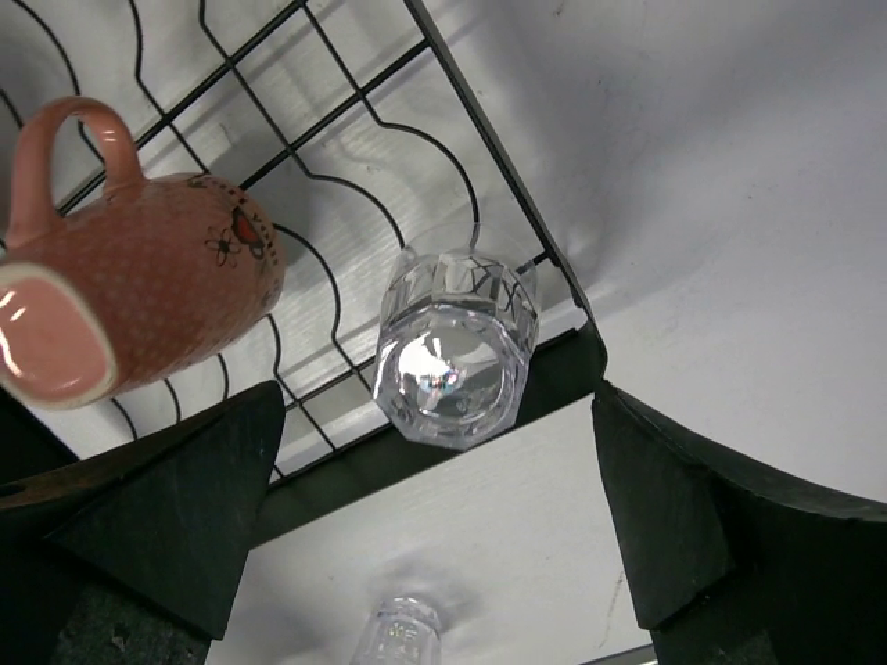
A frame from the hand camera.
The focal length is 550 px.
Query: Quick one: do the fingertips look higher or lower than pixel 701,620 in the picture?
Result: higher
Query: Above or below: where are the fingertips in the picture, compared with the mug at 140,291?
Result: below
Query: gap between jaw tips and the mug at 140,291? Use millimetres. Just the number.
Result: 91
